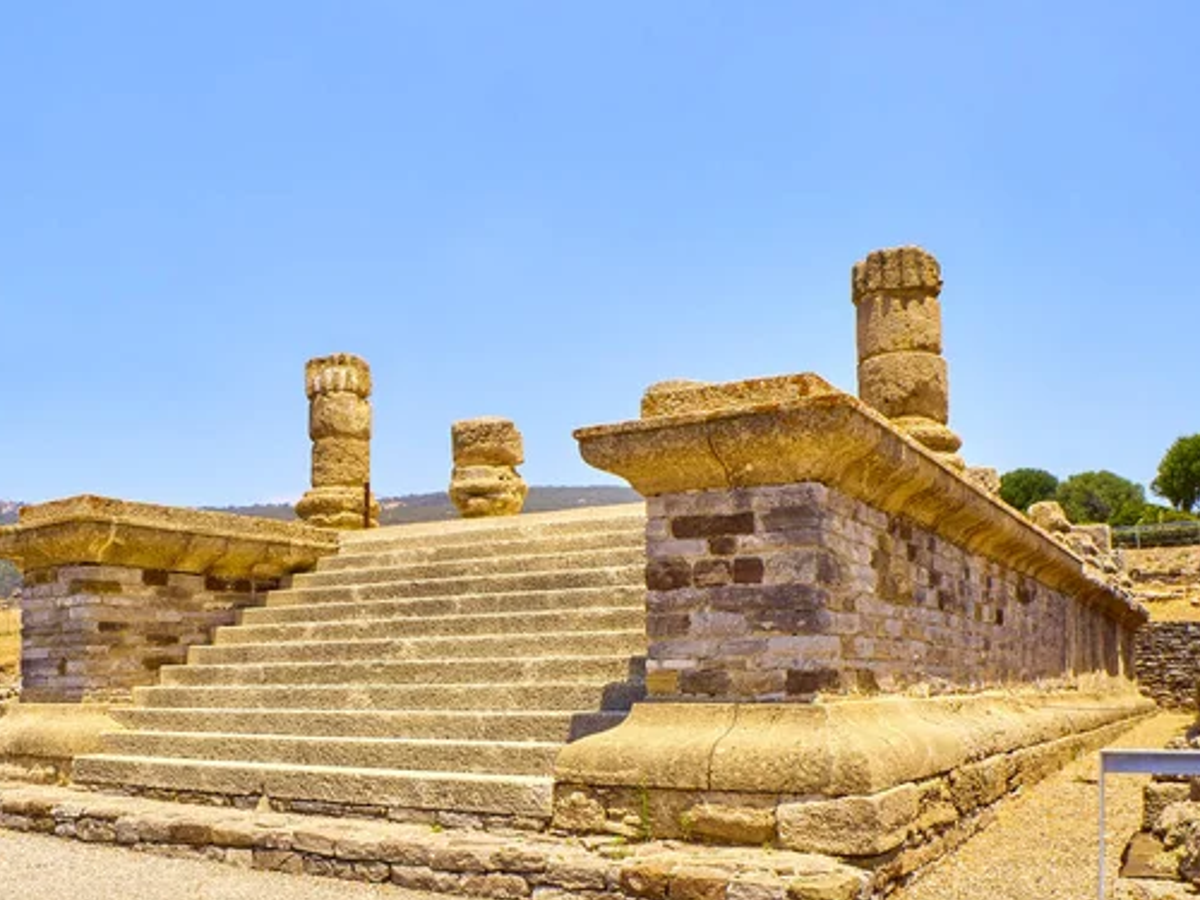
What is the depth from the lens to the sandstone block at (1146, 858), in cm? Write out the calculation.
Edges: (1121, 860), (1177, 860)
Physical size across the view ≈ 24.7 cm
Size in the image = 1177 - 1121 = 56 px
Focal length ≈ 1240 px
Depth = focal length × physical size / size in the image = 1240 × 24.7 / 56 = 546.9 cm
